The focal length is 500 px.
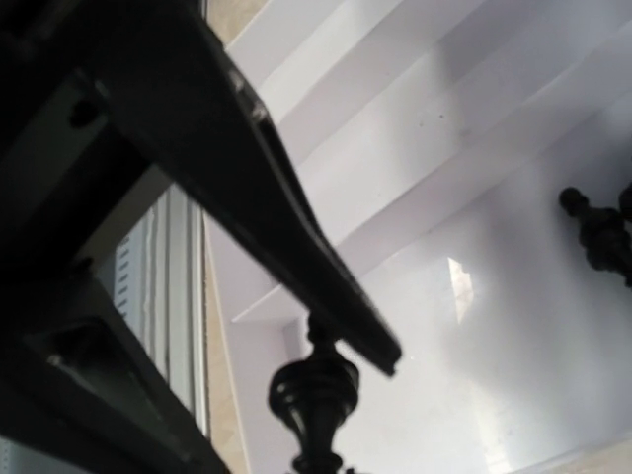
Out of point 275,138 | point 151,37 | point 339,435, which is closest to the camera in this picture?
point 151,37

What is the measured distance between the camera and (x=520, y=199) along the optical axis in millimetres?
178

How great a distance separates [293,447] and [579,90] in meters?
0.19

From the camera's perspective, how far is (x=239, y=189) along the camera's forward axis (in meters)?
0.08

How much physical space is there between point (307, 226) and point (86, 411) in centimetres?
5.2

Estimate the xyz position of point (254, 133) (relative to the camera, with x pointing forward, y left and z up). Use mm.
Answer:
(81, 9, 17)

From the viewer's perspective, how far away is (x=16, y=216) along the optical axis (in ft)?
0.30

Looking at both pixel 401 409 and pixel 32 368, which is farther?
pixel 401 409

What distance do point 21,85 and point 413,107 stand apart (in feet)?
0.59

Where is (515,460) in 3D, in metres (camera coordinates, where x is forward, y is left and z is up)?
(0.157, -0.070, -0.076)

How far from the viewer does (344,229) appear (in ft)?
0.79

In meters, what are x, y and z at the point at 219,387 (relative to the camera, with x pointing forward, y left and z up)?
(0.285, 0.054, -0.088)

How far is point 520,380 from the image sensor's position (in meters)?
0.16

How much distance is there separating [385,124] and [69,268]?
16.2 cm

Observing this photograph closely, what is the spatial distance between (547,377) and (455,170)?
0.08 metres

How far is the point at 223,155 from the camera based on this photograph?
0.261 ft

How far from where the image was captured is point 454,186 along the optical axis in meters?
0.18

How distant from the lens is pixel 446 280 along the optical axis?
19.4cm

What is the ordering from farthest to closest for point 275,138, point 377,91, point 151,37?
point 377,91 > point 275,138 > point 151,37

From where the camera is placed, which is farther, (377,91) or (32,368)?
(377,91)

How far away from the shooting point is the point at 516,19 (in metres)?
0.19

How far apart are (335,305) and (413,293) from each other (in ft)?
0.40
